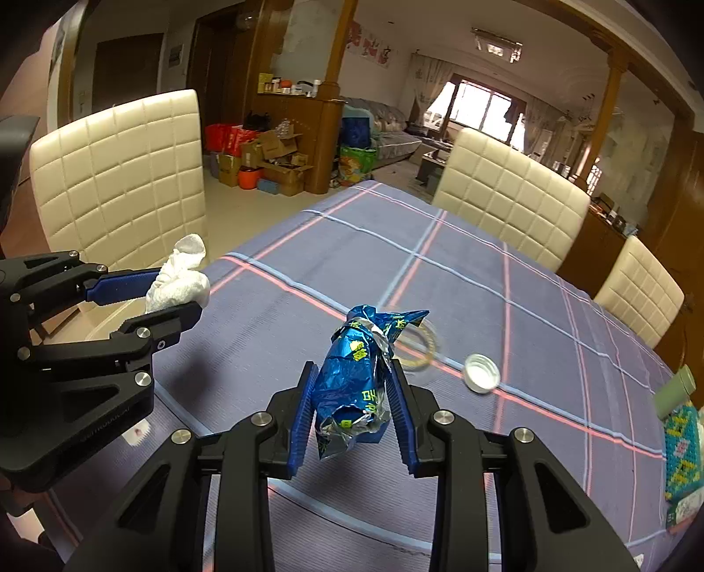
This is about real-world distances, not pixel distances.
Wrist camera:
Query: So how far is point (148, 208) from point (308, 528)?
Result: 596 mm
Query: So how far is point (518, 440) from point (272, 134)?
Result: 2329 mm
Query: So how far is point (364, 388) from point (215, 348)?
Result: 166 mm
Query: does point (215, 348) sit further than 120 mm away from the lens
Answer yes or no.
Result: Yes
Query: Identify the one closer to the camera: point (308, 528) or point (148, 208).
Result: Point (308, 528)
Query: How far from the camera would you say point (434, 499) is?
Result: 150 mm
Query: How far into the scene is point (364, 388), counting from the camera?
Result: 93 mm
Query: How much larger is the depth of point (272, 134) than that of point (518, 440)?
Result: 1757 mm
